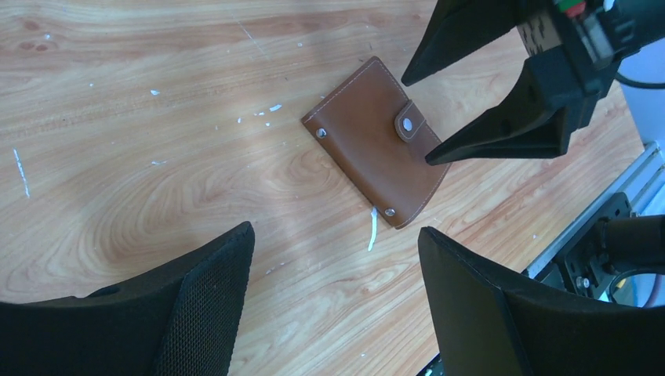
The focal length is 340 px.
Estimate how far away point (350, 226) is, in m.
0.235
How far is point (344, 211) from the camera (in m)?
0.235
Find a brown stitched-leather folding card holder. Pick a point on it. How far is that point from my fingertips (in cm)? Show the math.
Where the fingertips would meet: at (336, 233), depth ≈ 14.9 cm
Brown stitched-leather folding card holder: at (365, 123), depth ≈ 23.7 cm
Forward = object depth - fingertip depth = 23.7 - 14.9 = 8.8 cm
Right of the fingertips ≈ 2.0 cm
Down from the fingertips ≈ -6.6 cm
Total distance = √(forward² + right² + down²) = √(8.8² + 2.0² + (-6.6)²) = 11.2 cm
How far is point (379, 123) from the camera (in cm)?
24.2
